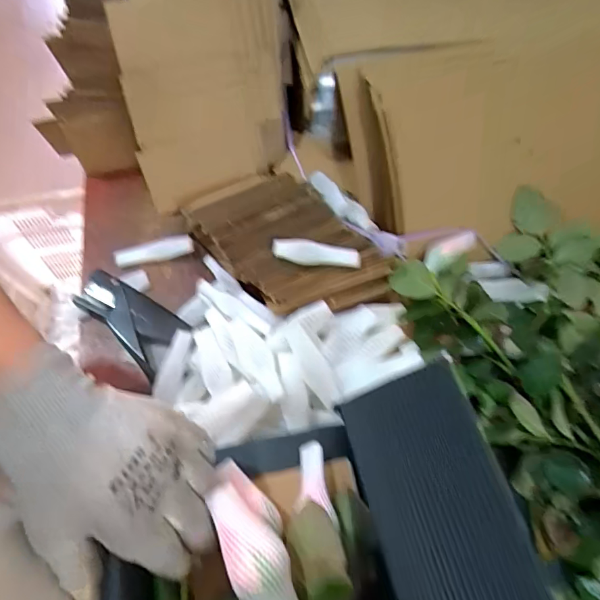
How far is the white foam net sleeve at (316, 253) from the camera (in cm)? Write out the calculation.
Opposite edges: (271, 248), (361, 261)
Physical span ≈ 9.8 cm
Apparent span = √((361 − 271)² + (261 − 248)²) = 91 px
Focal length ≈ 430 px
Depth = focal length × physical span / apparent span = 430 × 9.8 / 91 = 46.3 cm
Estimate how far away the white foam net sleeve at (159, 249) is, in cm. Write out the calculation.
Opposite edges: (115, 262), (193, 242)
Physical span ≈ 9.9 cm
Apparent span = √((193 − 115)² + (262 − 242)²) = 81 px
Depth = focal length × physical span / apparent span = 430 × 9.9 / 81 = 52.6 cm
